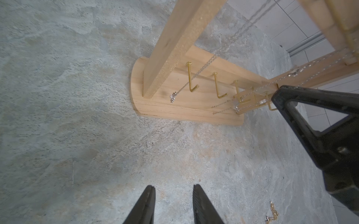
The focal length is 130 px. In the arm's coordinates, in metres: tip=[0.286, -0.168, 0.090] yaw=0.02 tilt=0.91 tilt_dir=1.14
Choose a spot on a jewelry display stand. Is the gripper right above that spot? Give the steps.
Jewelry display stand: pixel (174, 109)
Spot straight below the gripper: (144, 177)
Offset right in the image: about 0.042 m
Offset up in the image: about 0.095 m
Image right, in the arm's axes = (cos(yaw), sin(yaw)) = (cos(0.02), sin(0.02)) = (1.000, 0.020)
Image up, in the arm's axes = (-sin(yaw), cos(yaw)) = (-0.020, 1.000)
Move = offset right * image right + offset up * image up = 0.042 * (1.000, 0.020) + 0.095 * (-0.020, 1.000) = (0.040, 0.096) m
Target = tip + move = (0.286, -0.168) + (0.040, 0.096) = (0.326, -0.072) m
Length of the move = sqrt(0.040^2 + 0.096^2) = 0.104 m
Lined up (within 0.02 m)? 0.104 >= 0.02, so no
